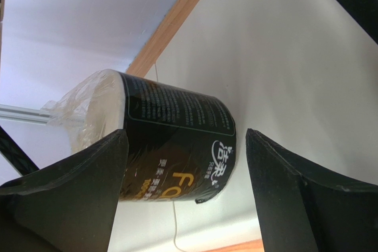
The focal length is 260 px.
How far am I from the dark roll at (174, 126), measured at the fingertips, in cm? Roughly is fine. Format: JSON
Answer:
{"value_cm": 3}
